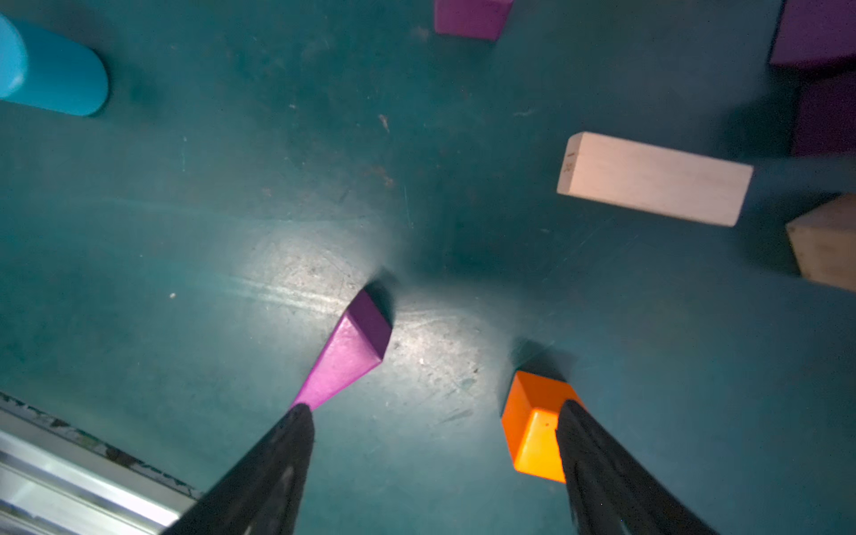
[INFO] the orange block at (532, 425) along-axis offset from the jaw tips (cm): 2.3
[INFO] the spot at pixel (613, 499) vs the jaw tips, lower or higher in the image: lower
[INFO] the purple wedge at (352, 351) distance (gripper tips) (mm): 46
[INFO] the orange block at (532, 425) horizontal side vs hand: right
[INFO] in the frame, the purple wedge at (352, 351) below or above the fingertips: above
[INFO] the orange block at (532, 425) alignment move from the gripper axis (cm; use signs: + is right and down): [4.5, 3.3]
